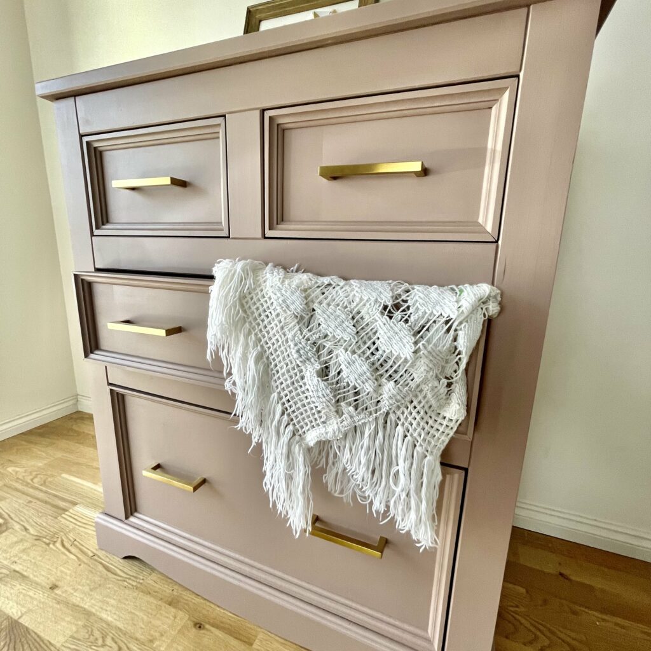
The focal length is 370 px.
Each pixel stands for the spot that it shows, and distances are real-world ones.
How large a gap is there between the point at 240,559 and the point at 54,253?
145 cm

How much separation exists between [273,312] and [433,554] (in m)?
0.47

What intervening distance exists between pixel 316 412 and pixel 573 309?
0.75m

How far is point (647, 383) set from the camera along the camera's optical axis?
0.88m

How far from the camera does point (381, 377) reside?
19.6 inches

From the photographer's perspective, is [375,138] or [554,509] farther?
[554,509]

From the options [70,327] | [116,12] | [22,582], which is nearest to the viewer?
[22,582]

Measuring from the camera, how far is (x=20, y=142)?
4.51ft

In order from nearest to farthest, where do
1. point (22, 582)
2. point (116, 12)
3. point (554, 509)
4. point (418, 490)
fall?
point (418, 490), point (22, 582), point (554, 509), point (116, 12)

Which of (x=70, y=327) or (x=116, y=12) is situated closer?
(x=116, y=12)

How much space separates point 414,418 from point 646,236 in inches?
29.7

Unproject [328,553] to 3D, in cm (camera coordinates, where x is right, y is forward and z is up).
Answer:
(1, 68, -42)

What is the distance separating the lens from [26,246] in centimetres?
144

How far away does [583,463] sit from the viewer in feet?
3.18

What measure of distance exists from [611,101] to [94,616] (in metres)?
1.56

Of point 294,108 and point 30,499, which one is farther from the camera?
point 30,499

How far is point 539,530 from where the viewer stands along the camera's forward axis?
104 cm

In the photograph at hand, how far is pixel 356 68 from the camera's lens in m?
0.51

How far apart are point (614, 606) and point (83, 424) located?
1.85 meters

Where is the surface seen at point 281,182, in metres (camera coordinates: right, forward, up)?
(-0.07, 0.60, 0.23)

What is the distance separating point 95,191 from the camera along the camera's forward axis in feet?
2.46

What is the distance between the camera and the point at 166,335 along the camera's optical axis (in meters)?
0.69

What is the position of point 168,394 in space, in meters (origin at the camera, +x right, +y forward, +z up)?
(-0.32, 0.76, -0.14)
